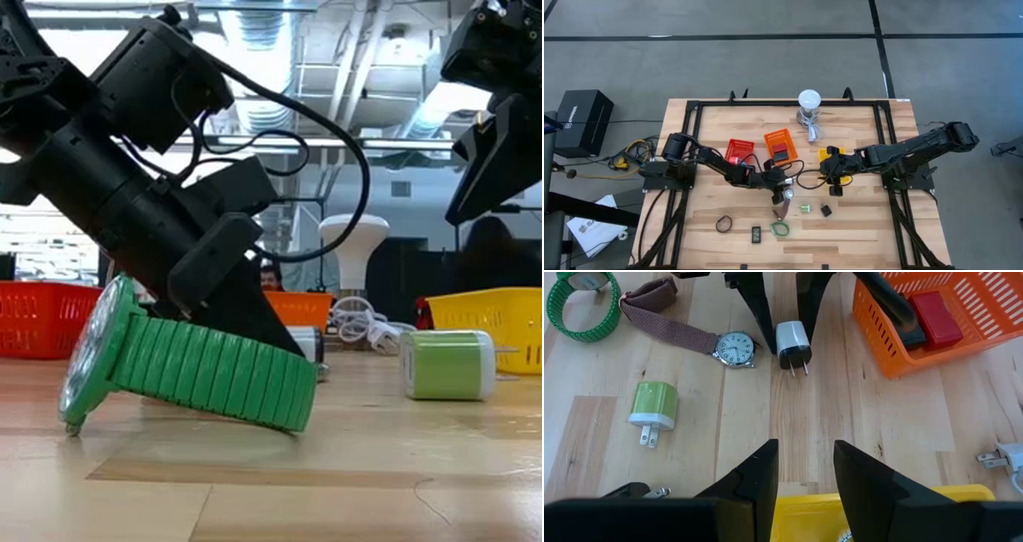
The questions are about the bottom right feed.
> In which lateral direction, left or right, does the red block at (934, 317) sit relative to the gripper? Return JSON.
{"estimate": "right"}
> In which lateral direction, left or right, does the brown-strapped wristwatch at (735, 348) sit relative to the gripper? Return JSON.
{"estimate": "left"}
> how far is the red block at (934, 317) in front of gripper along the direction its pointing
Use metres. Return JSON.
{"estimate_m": 0.171}
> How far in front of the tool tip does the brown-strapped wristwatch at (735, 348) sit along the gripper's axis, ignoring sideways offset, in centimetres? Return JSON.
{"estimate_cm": 14.8}
